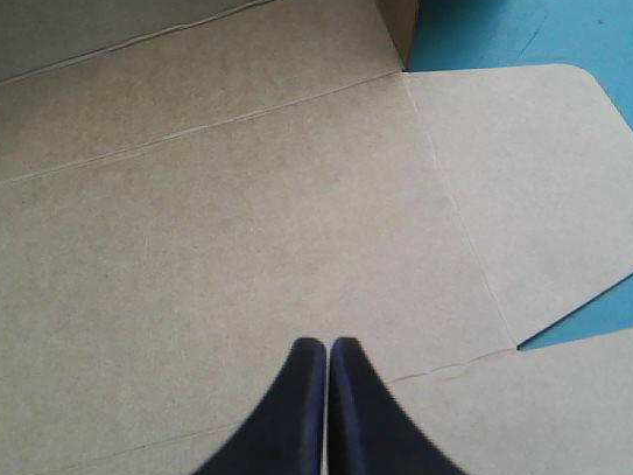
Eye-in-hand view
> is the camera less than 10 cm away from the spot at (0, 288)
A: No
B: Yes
A
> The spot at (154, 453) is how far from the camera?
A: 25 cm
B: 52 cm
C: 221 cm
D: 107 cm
A
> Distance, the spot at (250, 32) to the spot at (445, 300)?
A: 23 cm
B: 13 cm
A
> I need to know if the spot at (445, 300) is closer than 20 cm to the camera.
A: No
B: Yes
A
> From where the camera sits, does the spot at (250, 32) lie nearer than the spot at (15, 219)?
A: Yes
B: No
B
